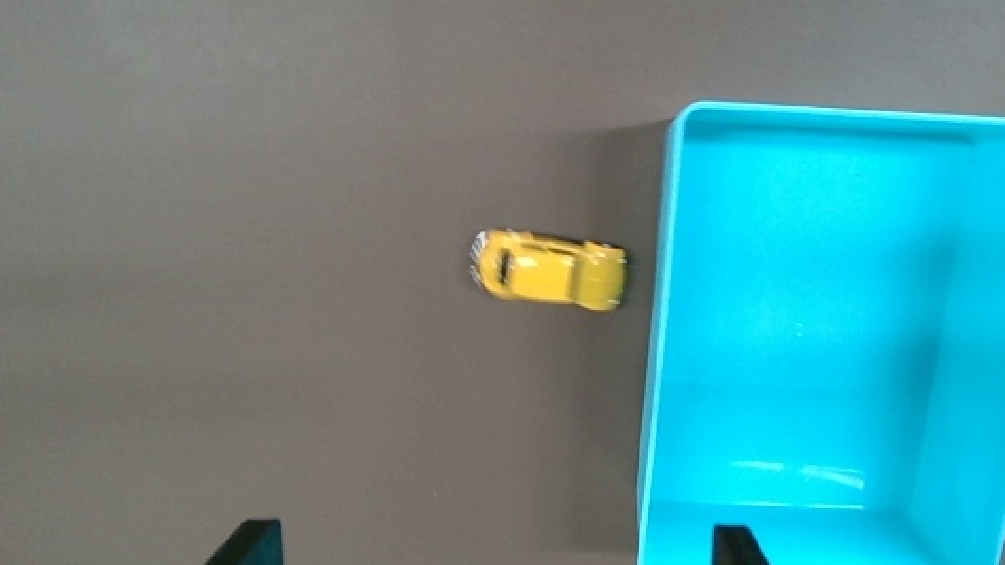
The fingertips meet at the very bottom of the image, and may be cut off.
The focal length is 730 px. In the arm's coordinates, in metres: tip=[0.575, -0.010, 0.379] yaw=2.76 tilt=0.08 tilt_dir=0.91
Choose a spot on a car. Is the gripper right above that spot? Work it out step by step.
Car: pixel (548, 273)
Where the gripper would land: (543, 262)
Gap right in the image: about 0.004 m
Gap up in the image: about -0.008 m
Image right, in the arm's axes = (cos(yaw), sin(yaw)) = (cos(2.76), sin(2.76)) = (-0.928, 0.372)
Image up, in the arm's axes = (-sin(yaw), cos(yaw)) = (-0.372, -0.928)
Move = gap right * image right + gap up * image up = 0.004 * (-0.928, 0.372) + (-0.008) * (-0.372, -0.928) = (-0.001, 0.009) m
Goal = tip + move = (0.575, -0.010) + (-0.001, 0.009) = (0.574, -0.001) m
Distance to move = sqrt((-0.001)^2 + 0.009^2) = 0.009 m
Lined up (within 0.02 m)? 0.009 < 0.02, so yes
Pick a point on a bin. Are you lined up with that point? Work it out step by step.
Bin: pixel (658, 348)
Where the gripper would land: (543, 262)
Gap right in the image: about 0.075 m
Gap up in the image: about -0.050 m
Image right, in the arm's axes = (cos(yaw), sin(yaw)) = (cos(2.76), sin(2.76)) = (-0.928, 0.372)
Image up, in the arm's axes = (-sin(yaw), cos(yaw)) = (-0.372, -0.928)
Move = gap right * image right + gap up * image up = 0.075 * (-0.928, 0.372) + (-0.050) * (-0.372, -0.928) = (-0.051, 0.074) m
Goal = tip + move = (0.575, -0.010) + (-0.051, 0.074) = (0.524, 0.064) m
Distance to move = sqrt((-0.051)^2 + 0.074^2) = 0.090 m
Lined up (within 0.02 m)? 0.090 >= 0.02, so no
